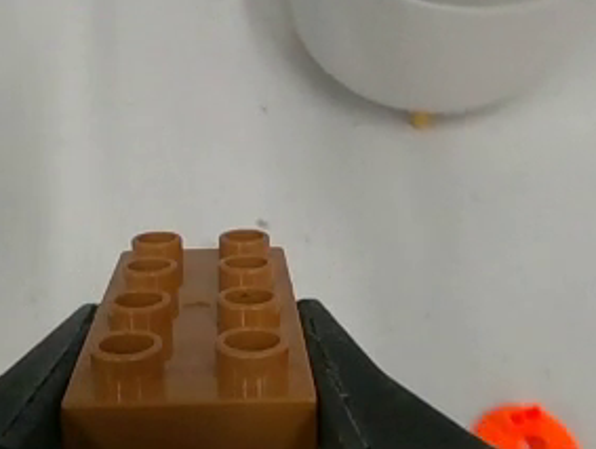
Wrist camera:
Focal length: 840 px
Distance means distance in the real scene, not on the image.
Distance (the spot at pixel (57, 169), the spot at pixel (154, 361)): 32.5 centimetres.
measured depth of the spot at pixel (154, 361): 11.2 centimetres.
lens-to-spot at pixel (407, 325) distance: 38.9 centimetres.
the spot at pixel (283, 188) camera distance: 42.0 centimetres.
